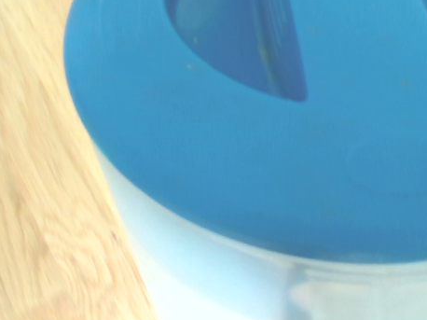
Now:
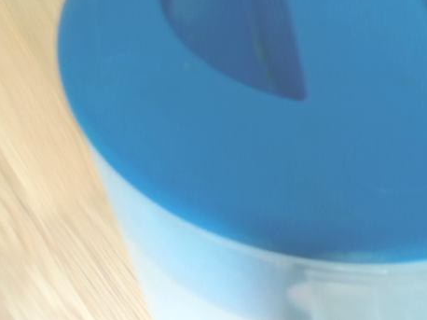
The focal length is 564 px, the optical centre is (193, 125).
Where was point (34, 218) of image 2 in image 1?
[117, 240]
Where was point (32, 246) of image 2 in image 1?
[115, 269]
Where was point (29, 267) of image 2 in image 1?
[111, 291]
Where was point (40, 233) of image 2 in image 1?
[123, 256]
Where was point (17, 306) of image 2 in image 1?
out of view
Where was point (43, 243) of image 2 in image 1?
[126, 266]
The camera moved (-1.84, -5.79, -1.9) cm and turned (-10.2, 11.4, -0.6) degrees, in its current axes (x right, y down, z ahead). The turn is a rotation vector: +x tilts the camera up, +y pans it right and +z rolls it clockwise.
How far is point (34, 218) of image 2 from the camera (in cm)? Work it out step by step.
Same point in image 1: (117, 240)
Lens distortion: small
Corrected for the turn = (117, 240) rotated by (10.2, -11.4, 0.6) degrees = (0, 139)
Disparity in y = 139 − 218 = -79 px
Pixels from centre = 139 − 125 = 14 px
Depth = (focal length × move down − pixels from centre × move ahead) ÷ disparity = (564 × (-5.79) − 14 × (-1.9)) ÷ (-79) = (-3265.56 − (-26.6)) ÷ (-79) = -3238.96 ÷ (-79) = 41.0 cm
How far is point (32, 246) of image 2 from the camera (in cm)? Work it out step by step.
Same point in image 1: (115, 269)
Lens distortion: small
Corrected for the turn = (115, 269) rotated by (10.2, -11.4, 0.6) degrees = (-1, 168)
Disparity in y = 168 − 246 = -78 px
Pixels from centre = 168 − 125 = 43 px
Depth = (focal length × move down − pixels from centre × move ahead) ÷ disparity = (564 × (-5.79) − 43 × (-1.9)) ÷ (-78) = (-3265.56 − (-81.7)) ÷ (-78) = -3183.86 ÷ (-78) = 40.8 cm
